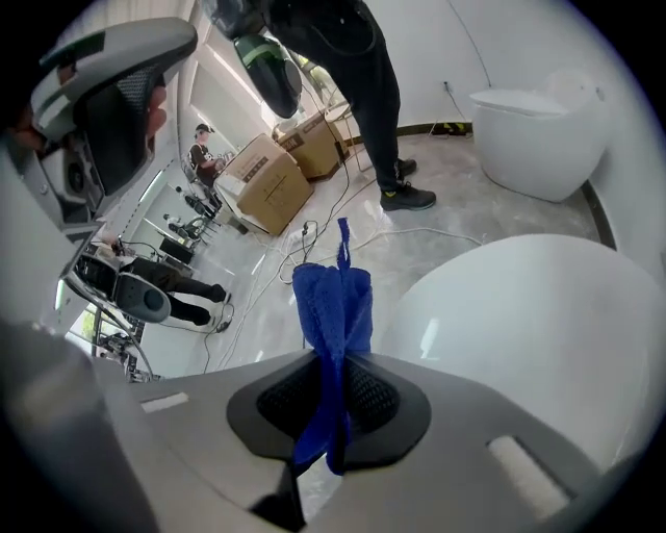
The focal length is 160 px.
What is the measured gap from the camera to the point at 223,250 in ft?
6.54

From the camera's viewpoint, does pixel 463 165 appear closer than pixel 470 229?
No

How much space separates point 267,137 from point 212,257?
2.04 meters

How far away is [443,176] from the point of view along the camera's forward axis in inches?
30.02

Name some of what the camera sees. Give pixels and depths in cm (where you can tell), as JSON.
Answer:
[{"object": "blue cloth", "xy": [334, 308], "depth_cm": 10.0}, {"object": "white toilet lid", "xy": [521, 334]}]

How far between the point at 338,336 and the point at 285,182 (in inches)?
52.89

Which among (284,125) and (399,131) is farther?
(399,131)

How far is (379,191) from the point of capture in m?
0.96

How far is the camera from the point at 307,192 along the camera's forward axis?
1334 mm

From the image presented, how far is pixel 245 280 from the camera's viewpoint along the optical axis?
1254 mm

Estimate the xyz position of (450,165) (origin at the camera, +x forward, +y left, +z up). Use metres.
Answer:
(0.777, -0.756, 0.671)

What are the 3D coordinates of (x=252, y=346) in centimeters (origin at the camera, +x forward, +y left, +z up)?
(86.3, 51.7, -49.6)

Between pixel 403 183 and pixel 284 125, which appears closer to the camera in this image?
pixel 403 183

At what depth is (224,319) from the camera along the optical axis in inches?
45.71

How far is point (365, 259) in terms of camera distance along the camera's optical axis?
769 millimetres

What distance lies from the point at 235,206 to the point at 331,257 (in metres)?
0.78

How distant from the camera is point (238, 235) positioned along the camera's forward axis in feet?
6.21

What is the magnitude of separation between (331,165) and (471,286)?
1.56 metres
